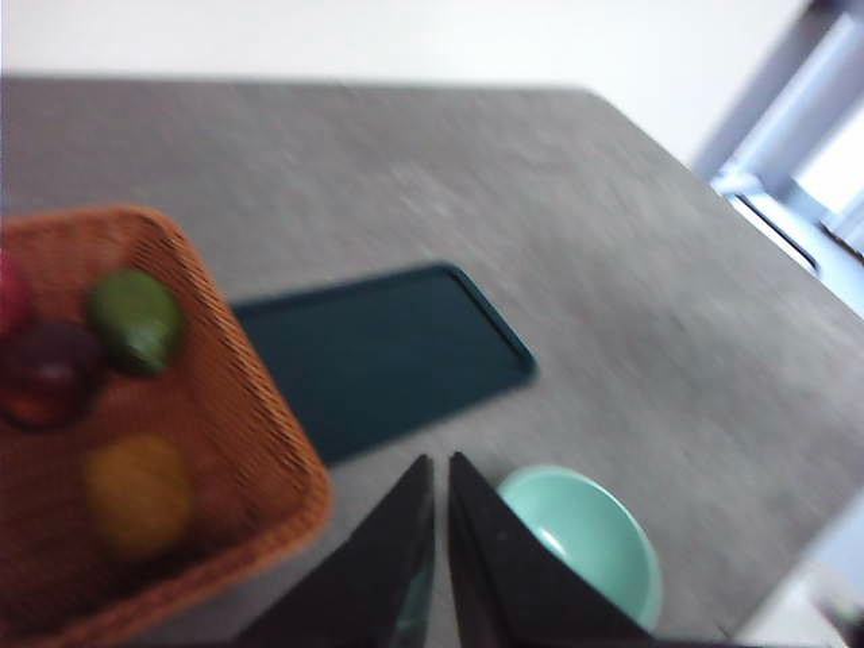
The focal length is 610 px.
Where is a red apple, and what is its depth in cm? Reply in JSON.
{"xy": [51, 363], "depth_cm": 34.9}
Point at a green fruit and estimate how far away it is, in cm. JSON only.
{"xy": [132, 311], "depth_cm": 39.5}
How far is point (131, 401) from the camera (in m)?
0.410
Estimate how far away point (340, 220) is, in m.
0.632
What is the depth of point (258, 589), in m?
0.369
